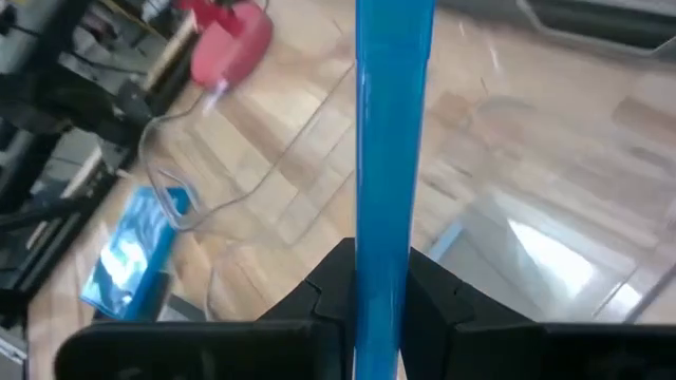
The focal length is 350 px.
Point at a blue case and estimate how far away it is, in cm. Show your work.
Pixel: (137, 249)
Endpoints: (104, 312), (160, 205)
Size in pixels = √((160 - 104)² + (312 - 205)²) = 121 px
True size ≈ 14.2 cm
Depth = focal length · true size / size in pixels = 350 · 14.2 / 121 = 41.1 cm
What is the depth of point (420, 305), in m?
0.073
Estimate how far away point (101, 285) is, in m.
0.440
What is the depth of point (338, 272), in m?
0.080
